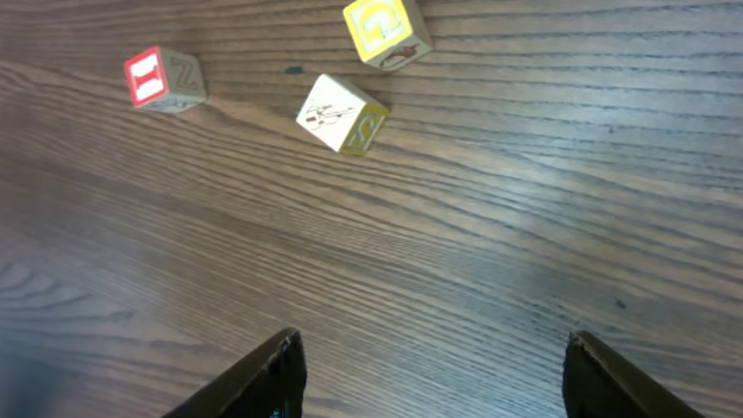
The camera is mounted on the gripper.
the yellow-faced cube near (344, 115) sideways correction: Left 0.045 m.
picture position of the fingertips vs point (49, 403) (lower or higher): Higher.
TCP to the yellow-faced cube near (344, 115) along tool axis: 0.149 m.
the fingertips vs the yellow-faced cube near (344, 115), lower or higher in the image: Lower.
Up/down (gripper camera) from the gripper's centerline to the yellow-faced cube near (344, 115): Up.
